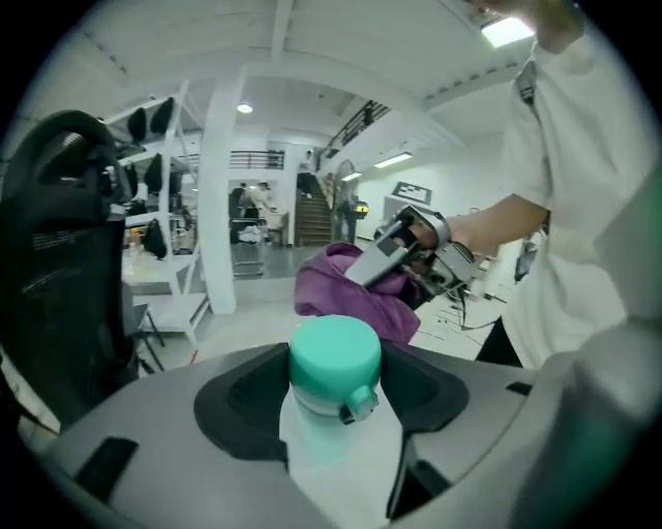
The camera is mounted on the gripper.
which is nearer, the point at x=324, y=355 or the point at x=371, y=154 point at x=324, y=355
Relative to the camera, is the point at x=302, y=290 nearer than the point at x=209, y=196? yes
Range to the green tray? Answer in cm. can't see any green tray
